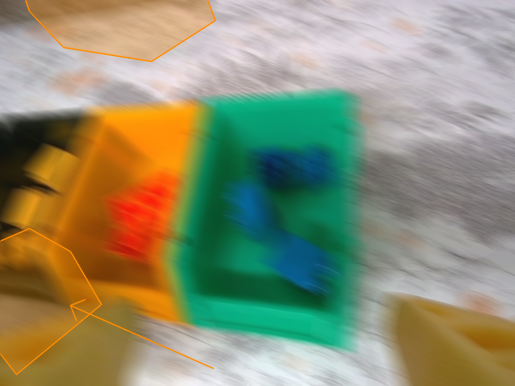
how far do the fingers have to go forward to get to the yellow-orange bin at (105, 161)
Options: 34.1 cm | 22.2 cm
22.2 cm
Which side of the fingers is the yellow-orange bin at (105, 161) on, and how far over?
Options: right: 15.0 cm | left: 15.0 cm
left: 15.0 cm
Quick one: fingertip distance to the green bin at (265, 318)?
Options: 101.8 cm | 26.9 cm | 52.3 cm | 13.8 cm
13.8 cm
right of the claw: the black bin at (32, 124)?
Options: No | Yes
No
